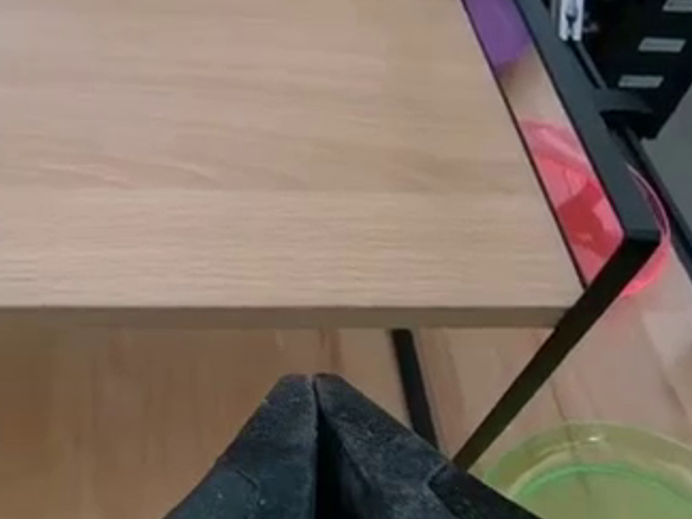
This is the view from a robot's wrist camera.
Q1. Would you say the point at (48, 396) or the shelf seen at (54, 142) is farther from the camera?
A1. the point at (48, 396)

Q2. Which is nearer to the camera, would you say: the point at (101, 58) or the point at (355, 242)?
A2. the point at (355, 242)

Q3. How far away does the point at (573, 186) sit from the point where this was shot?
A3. 23.5 cm

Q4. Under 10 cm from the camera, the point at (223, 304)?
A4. nope

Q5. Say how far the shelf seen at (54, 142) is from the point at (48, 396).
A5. 15.1 cm

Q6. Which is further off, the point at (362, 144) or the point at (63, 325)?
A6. the point at (362, 144)

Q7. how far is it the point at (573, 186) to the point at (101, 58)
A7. 18.4 cm

